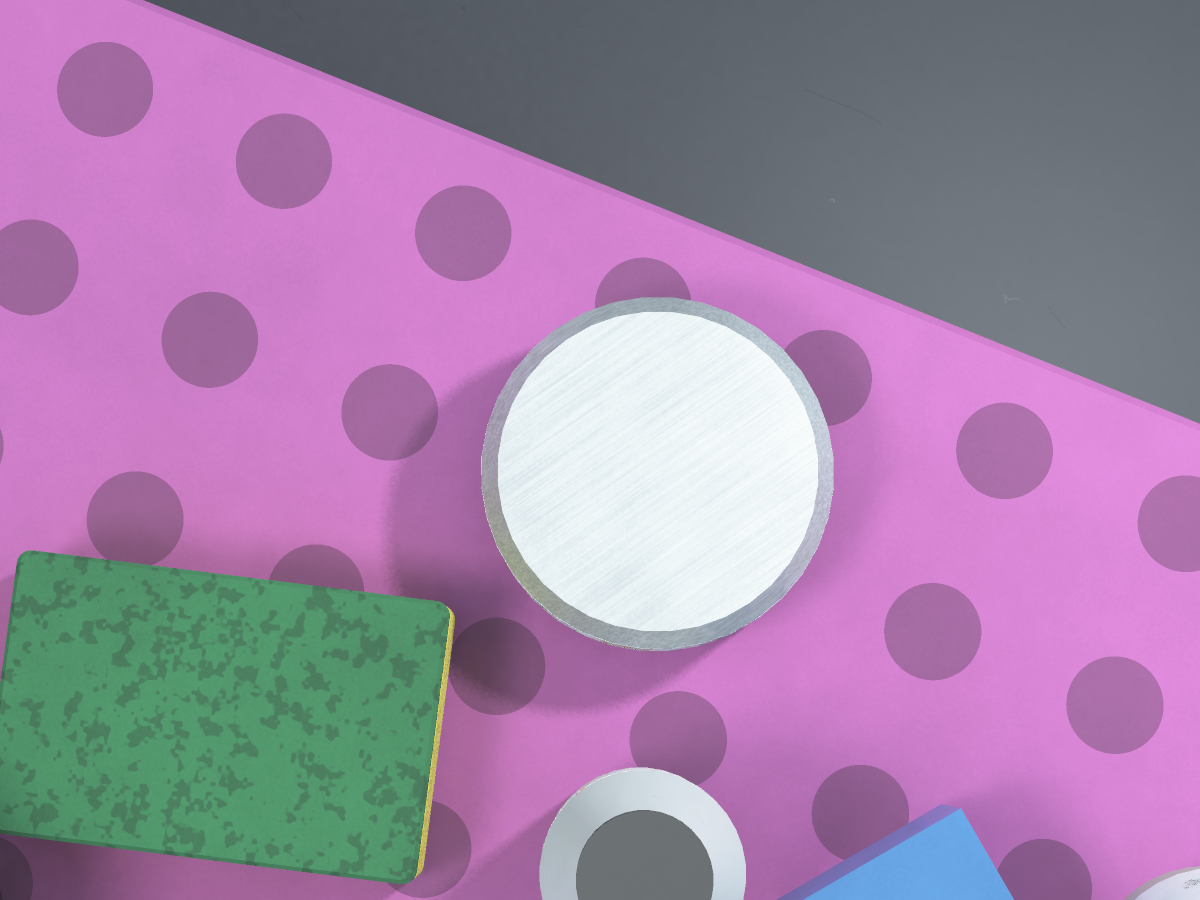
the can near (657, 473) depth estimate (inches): 34.2
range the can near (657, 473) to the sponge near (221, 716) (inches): 4.7
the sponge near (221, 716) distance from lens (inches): 33.9
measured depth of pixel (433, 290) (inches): 35.7
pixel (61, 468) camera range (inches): 35.6
